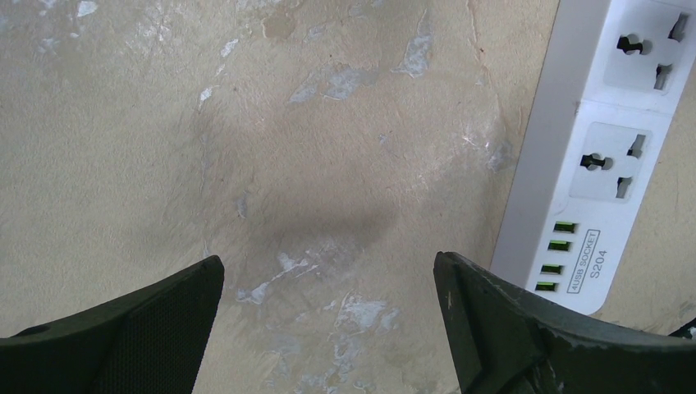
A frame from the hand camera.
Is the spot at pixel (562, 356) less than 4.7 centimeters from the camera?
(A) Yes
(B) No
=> B
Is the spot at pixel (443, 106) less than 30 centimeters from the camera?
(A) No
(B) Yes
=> B
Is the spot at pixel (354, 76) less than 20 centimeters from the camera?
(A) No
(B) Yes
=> B
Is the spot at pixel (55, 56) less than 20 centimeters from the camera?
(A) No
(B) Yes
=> B
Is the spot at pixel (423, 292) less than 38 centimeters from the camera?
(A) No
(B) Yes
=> B
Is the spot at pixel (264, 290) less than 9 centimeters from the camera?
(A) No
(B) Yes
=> A
